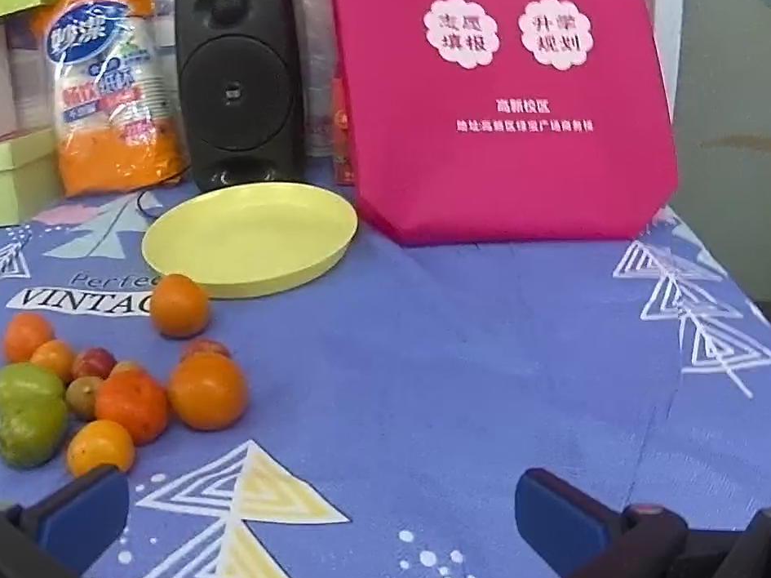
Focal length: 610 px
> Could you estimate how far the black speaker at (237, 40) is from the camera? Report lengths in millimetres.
544 millimetres
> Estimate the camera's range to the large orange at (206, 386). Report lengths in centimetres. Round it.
32 centimetres
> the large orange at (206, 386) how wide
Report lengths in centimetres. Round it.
4 centimetres
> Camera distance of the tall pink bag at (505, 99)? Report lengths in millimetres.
488 millimetres
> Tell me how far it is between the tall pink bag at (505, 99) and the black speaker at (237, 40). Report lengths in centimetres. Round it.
26 centimetres
